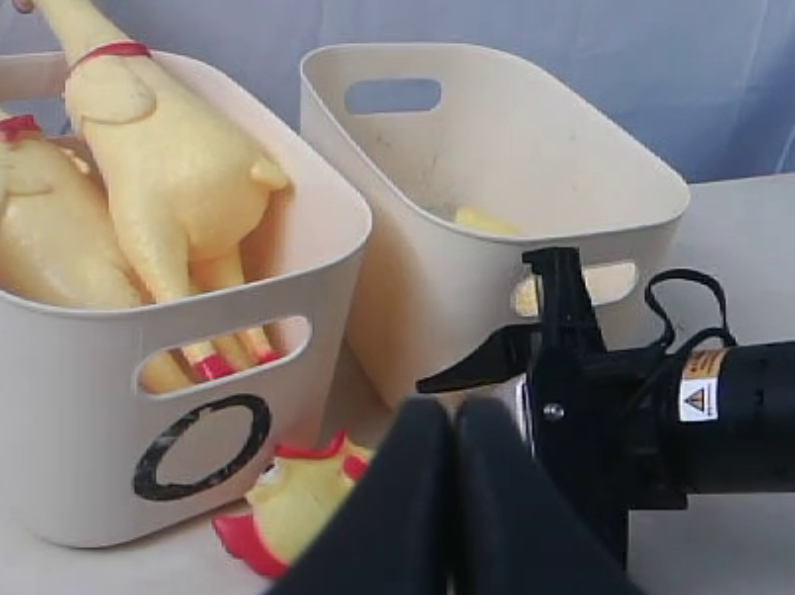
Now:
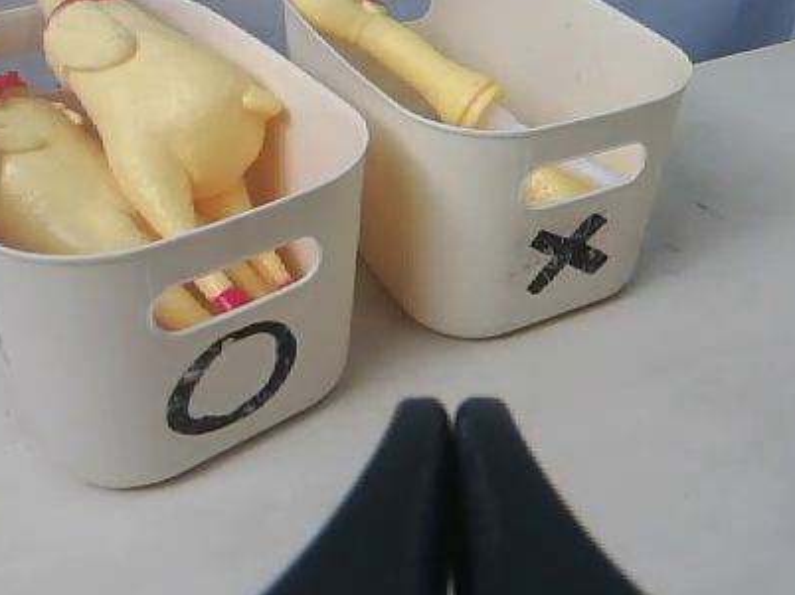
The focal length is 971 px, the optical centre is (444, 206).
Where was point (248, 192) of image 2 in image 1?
[241, 260]
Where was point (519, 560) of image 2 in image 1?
on the gripper
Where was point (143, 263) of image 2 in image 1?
[136, 326]
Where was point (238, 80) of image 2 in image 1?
[249, 150]
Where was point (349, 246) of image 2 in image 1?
[335, 330]
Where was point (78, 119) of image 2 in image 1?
[85, 168]
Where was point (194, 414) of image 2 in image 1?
[161, 480]
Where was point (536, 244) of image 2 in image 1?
hidden
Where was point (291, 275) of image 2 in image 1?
[275, 352]
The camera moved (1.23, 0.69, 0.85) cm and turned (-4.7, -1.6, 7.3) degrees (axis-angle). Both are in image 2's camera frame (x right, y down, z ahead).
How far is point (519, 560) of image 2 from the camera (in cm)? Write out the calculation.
Match in image 1: it moves with the camera, so can't triangulate
Depth: about 8.0 cm
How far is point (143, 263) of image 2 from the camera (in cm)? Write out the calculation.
Match in image 1: (136, 326)
Lens distortion: small
Corrected for the turn = (136, 326) rotated by (4.7, 1.6, -7.3) degrees = (180, 281)
Parallax in x = 180 - 143 = 37 px
Pixels from centre = 180 - 444 = -264 px
Depth = (focal length * move right - pixels from centre * move ahead) / parallax = (971 * 1.23 - (-264) * 0.85) / 37 = (1194.33 - (-224.4)) / 37 = 1418.73 / 37 = 38.3 cm
